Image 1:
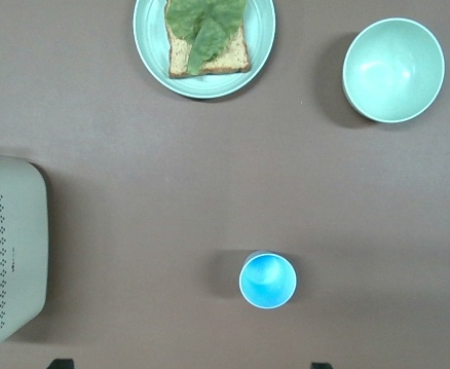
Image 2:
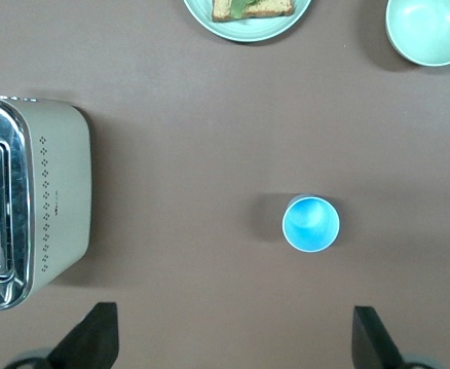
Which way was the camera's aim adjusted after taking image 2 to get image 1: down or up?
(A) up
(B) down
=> (A)
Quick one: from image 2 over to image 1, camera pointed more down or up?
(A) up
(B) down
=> (A)
